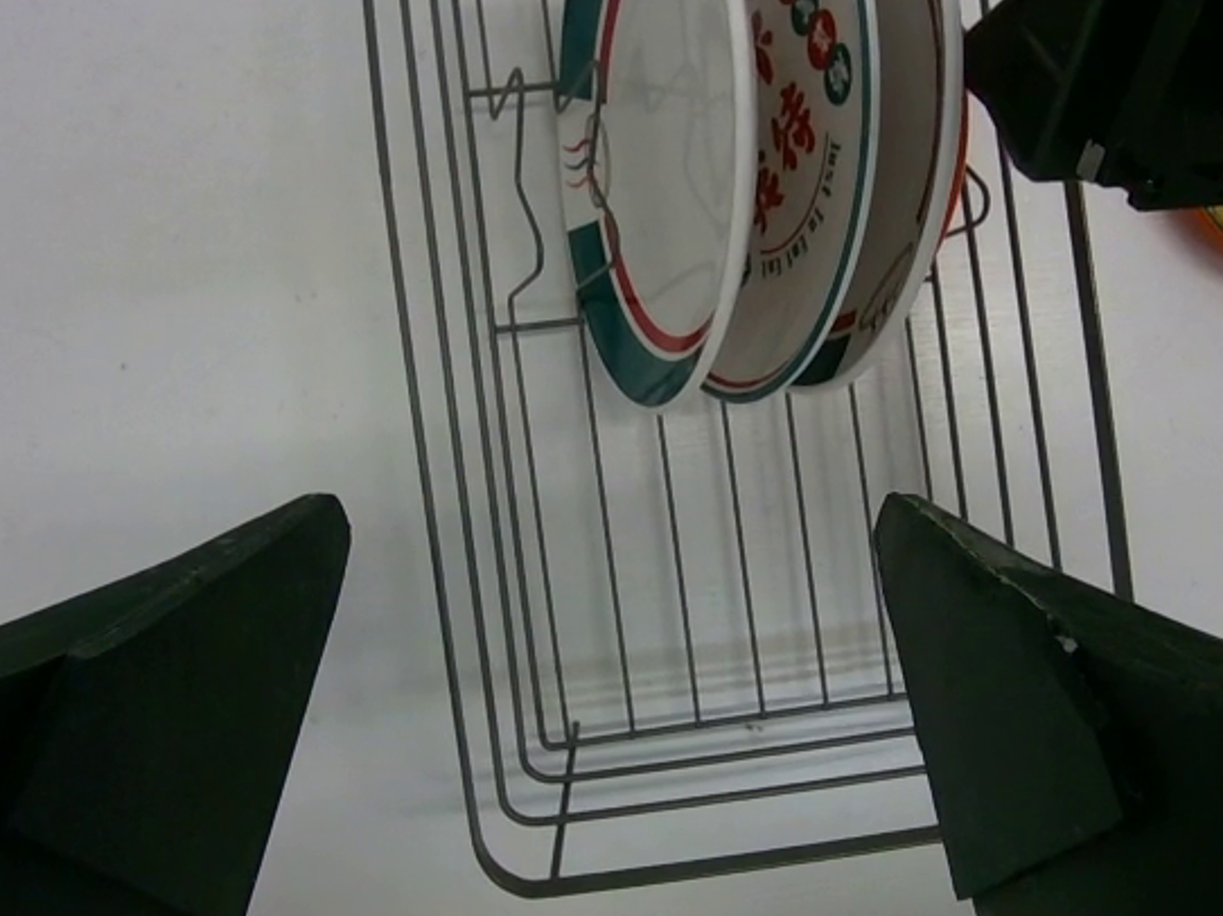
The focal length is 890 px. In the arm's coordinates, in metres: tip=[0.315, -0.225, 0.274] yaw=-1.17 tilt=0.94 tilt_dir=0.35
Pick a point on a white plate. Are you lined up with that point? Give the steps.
White plate: at (657, 59)
Going straight down, the gripper lands at: (596, 478)
Gap right in the picture ≈ 0.023 m
Gap up in the picture ≈ 0.154 m
Picture right, in the arm's axes = (cos(yaw), sin(yaw)) = (cos(-1.17), sin(-1.17)) = (0.390, -0.921)
Picture up, in the arm's axes = (-sin(yaw), cos(yaw)) = (0.921, 0.390)
Move = gap right × picture right + gap up × picture up = 0.023 × (0.390, -0.921) + 0.154 × (0.921, 0.390) = (0.151, 0.039) m
Target = tip + move = (0.315, -0.225) + (0.151, 0.039) = (0.466, -0.186) m
Distance to move = √(0.151² + 0.039²) = 0.156 m
Lined up (within 0.02 m)? 0.156 ≥ 0.02, so no
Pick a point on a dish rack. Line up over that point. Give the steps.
Dish rack: at (675, 687)
Going straight down, the gripper lands at: (596, 478)
Gap right in the picture ≈ 0.037 m
Gap up in the picture ≈ -0.099 m
Picture right, in the arm's axes = (cos(yaw), sin(yaw)) = (cos(-1.17), sin(-1.17)) = (0.390, -0.921)
Picture up, in the arm's axes = (-sin(yaw), cos(yaw)) = (0.921, 0.390)
Move = gap right × picture right + gap up × picture up = 0.037 × (0.390, -0.921) + (-0.099) × (0.921, 0.390) = (-0.077, -0.073) m
Target = tip + move = (0.315, -0.225) + (-0.077, -0.073) = (0.238, -0.298) m
Distance to move = √((-0.077)² + (-0.073)²) = 0.106 m
Lined up before the move (within 0.02 m)? 0.106 ≥ 0.02, so no
